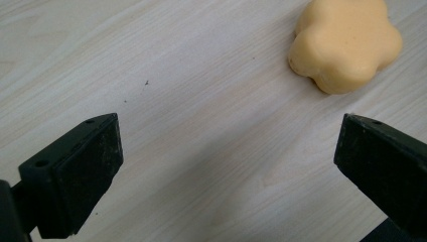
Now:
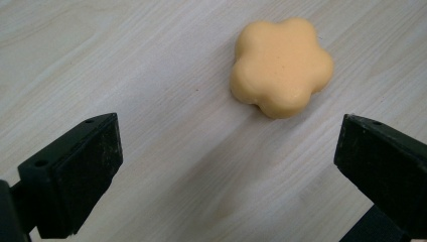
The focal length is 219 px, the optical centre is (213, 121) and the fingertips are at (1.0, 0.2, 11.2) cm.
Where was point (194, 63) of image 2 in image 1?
[254, 31]
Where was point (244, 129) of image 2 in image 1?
[296, 103]
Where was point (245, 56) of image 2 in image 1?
[316, 24]
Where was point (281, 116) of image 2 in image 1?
[342, 89]
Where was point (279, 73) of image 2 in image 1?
[349, 43]
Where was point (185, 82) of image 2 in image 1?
[243, 49]
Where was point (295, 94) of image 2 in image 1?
[363, 66]
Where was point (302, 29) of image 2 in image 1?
[375, 4]
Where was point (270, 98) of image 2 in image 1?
[336, 68]
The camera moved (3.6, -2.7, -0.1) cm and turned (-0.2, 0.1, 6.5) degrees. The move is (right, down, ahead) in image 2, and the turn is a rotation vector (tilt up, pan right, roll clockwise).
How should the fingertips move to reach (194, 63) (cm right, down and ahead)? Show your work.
Match in image 1: (254, 31)
Lens distortion: small
With the camera's turn undone = (254, 31) rotated by (0.2, -0.1, -6.5) degrees = (243, 26)
Parallax in x = 243 - 194 = 49 px
Pixels from centre = 243 - 213 = 30 px
Depth = (focal length · move right - pixels from centre · move ahead) / parallax = (219 · 3.6 - 30 · (-0.1)) / 49 = (788.4 - (-3)) / 49 = 791.4 / 49 = 16.2 cm
Right of the camera = (x - centre x) · depth / focal length = (194 - 213) · 16.2 / 219 = -1.4 cm
Down from the camera = (y - centre y) · depth / focal length = (63 - 121) · 16.2 / 219 = -4.3 cm
Offset = (right, down, depth) - fingertips = (-1.4, -4.3, 16.2) - (1.0, 0.2, 11.2) = (-2.4, -4.5, 5.0) cm
If I closed now, would that point be between the fingertips? no
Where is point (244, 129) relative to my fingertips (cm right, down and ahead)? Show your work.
Match in image 1: (296, 103)
Lens distortion: small
With the camera's turn undone = (296, 103) rotated by (0.2, -0.1, -6.5) degrees = (293, 93)
Parallax in x = 293 - 244 = 49 px
Pixels from centre = 293 - 213 = 80 px
Depth = (focal length · move right - pixels from centre · move ahead) / parallax = (219 · 3.6 - 80 · (-0.1)) / 49 = (788.4 - (-8)) / 49 = 796.4 / 49 = 16.3 cm
Right of the camera = (x - centre x) · depth / focal length = (244 - 213) · 16.3 / 219 = 2.3 cm
Down from the camera = (y - centre y) · depth / focal length = (129 - 121) · 16.3 / 219 = 0.6 cm
Offset = (right, down, depth) - fingertips = (2.3, 0.6, 16.3) - (1.0, 0.2, 11.2) = (1.3, 0.4, 5.1) cm
If I closed now, would that point be between the fingertips? no
